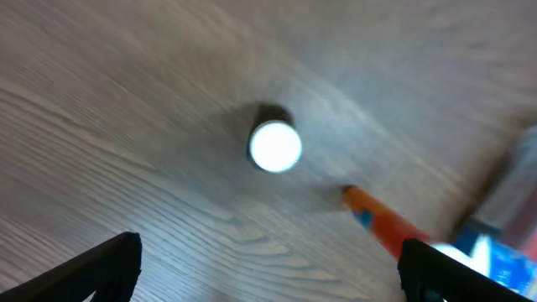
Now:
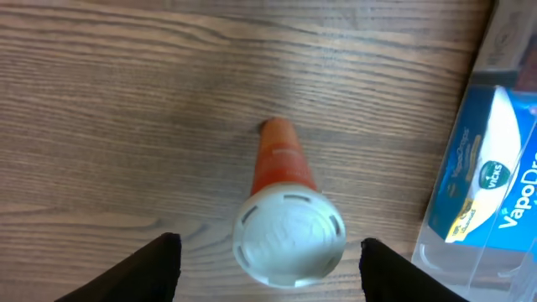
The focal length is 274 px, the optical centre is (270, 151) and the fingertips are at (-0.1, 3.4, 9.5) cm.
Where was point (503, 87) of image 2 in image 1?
[490, 236]
